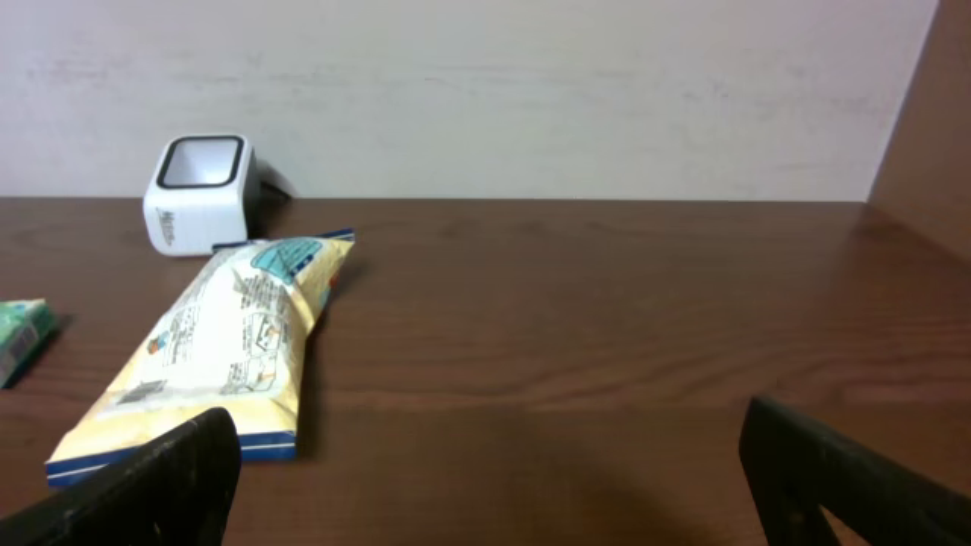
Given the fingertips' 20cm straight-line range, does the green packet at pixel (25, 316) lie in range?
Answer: no
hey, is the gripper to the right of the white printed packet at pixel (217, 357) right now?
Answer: yes
